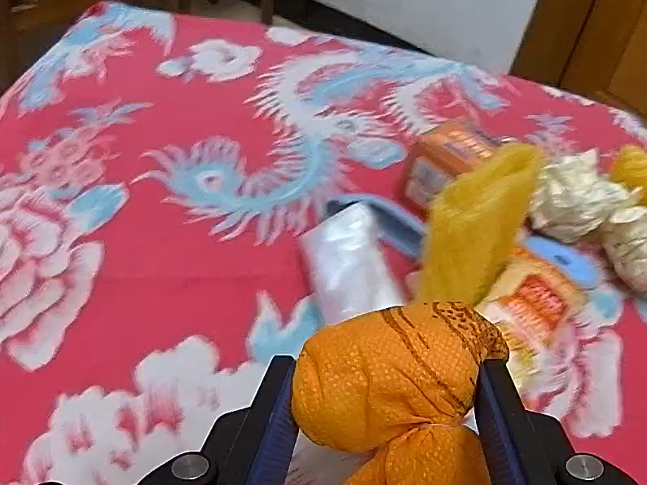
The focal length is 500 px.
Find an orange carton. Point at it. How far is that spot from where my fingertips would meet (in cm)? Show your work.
Where the fingertips would meet: at (392, 371), depth ~ 13.1 cm
Orange carton: at (451, 148), depth ~ 25.8 cm
Ahead = object depth - fingertip depth = 25.8 - 13.1 = 12.7 cm
Right of the fingertips ~ 3.1 cm
Down from the fingertips ~ -8.3 cm
Straight-line distance = sqrt(ahead**2 + right**2 + down**2) = sqrt(12.7**2 + 3.1**2 + (-8.3)**2) = 15.5 cm
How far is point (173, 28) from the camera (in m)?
0.388
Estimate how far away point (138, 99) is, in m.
0.303
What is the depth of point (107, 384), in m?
0.168
